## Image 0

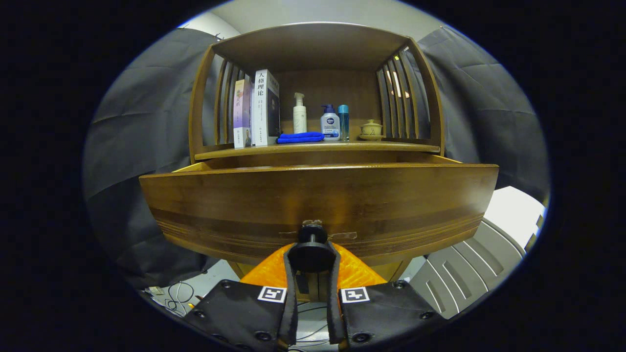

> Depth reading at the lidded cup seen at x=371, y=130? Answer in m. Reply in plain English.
The depth at the lidded cup seen at x=371, y=130 is 0.484 meters.
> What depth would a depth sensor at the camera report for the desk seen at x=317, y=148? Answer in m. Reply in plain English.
The depth at the desk seen at x=317, y=148 is 0.296 meters.
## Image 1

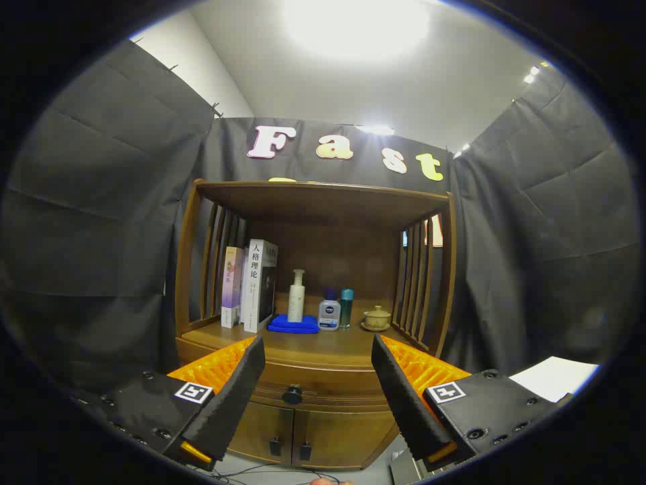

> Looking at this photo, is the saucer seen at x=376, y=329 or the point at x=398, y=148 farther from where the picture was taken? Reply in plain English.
Between the saucer seen at x=376, y=329 and the point at x=398, y=148, the more distant from the lens is the point at x=398, y=148.
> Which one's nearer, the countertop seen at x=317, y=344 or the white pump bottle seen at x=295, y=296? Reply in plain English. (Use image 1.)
The nearer to the camera, of the countertop seen at x=317, y=344 and the white pump bottle seen at x=295, y=296, is the countertop.
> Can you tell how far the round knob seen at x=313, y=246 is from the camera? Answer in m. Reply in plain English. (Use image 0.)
Along the camera's viewing axis, the round knob seen at x=313, y=246 is 0.109 meters out.
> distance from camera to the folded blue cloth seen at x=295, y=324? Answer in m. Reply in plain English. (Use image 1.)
Measured from the camera, the folded blue cloth seen at x=295, y=324 is 0.545 meters away.
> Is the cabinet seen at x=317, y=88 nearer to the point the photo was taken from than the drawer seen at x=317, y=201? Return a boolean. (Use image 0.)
false
